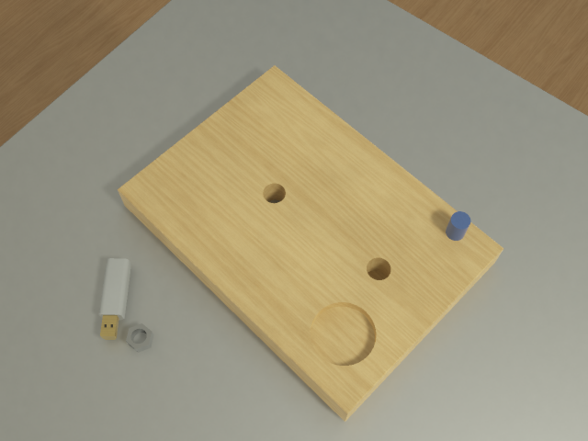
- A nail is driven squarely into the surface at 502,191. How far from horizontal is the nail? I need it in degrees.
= 90
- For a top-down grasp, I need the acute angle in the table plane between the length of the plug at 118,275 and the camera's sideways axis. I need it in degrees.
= 89
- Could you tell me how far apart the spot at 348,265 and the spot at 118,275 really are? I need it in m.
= 0.130
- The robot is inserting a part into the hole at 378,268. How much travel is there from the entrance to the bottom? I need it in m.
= 0.018
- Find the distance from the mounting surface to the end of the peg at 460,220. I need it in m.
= 0.015
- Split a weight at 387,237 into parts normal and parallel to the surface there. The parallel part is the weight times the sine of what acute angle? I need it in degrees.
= 0
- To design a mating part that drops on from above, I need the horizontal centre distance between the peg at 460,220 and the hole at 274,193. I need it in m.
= 0.106
